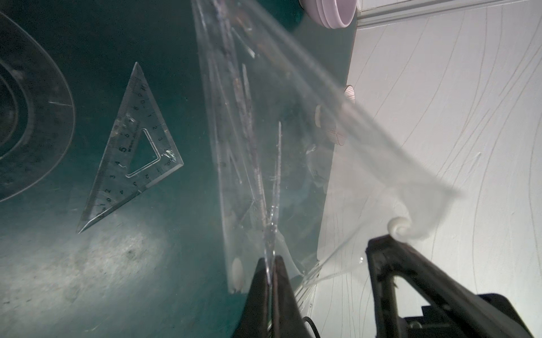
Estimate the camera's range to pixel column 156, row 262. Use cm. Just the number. 17.7
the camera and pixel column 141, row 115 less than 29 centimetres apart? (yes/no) Yes
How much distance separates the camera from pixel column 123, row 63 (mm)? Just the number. 132
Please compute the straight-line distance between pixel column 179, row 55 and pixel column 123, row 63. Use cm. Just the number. 4.4
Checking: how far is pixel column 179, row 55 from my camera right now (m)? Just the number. 0.161
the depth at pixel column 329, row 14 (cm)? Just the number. 25.0
